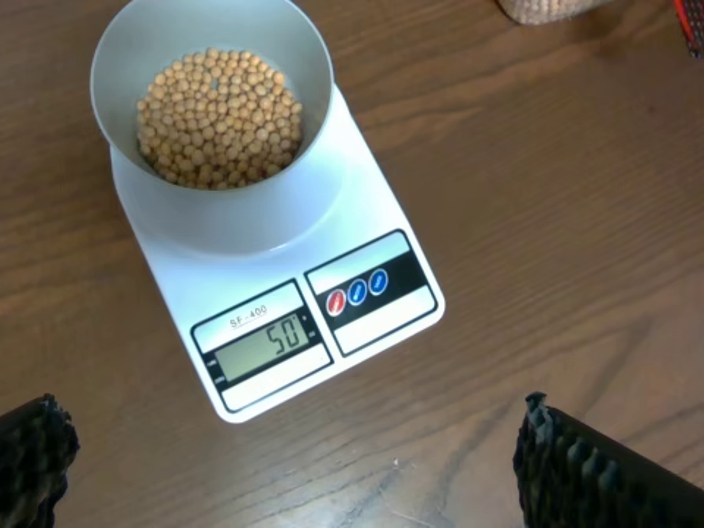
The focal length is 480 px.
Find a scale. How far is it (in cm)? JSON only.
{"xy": [390, 317], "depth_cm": 29.0}
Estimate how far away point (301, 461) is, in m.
0.284
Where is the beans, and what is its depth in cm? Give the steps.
Position in the image: (217, 119)
Edges: (137, 118), (301, 118)
Size in pixels = 301 − 137 = 164 px
Physical size ≈ 9.3 cm
Distance from the camera = focal length × physical size / size in pixels = 480 × 9.3 / 164 = 27.2 cm
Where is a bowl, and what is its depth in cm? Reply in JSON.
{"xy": [264, 220], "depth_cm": 26.9}
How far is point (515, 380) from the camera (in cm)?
30.4
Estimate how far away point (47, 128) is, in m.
0.311
